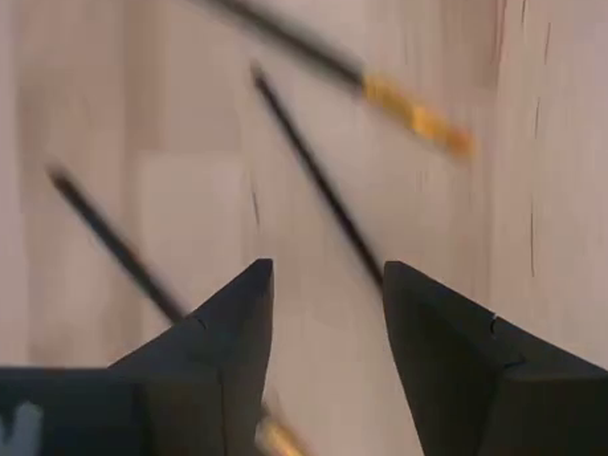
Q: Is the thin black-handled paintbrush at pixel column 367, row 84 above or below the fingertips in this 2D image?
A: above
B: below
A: A
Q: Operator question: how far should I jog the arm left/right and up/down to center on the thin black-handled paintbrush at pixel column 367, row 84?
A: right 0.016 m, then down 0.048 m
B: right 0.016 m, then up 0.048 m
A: B
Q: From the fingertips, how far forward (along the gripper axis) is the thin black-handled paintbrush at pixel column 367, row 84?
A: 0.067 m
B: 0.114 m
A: A
